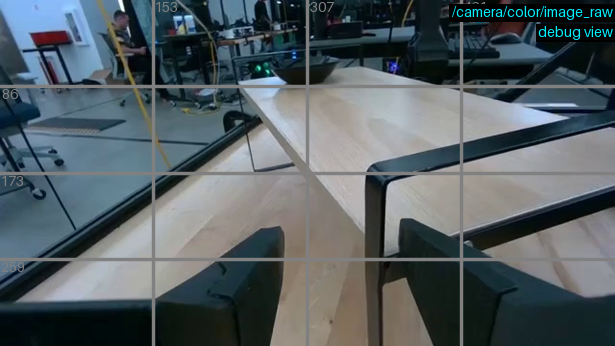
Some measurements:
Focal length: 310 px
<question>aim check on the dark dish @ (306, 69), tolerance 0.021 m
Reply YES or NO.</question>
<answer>NO</answer>
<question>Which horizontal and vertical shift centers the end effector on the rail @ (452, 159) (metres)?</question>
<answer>0.039 m to the right, 0.024 m up</answer>
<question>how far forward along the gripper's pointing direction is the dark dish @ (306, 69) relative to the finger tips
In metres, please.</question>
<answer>0.308 m</answer>
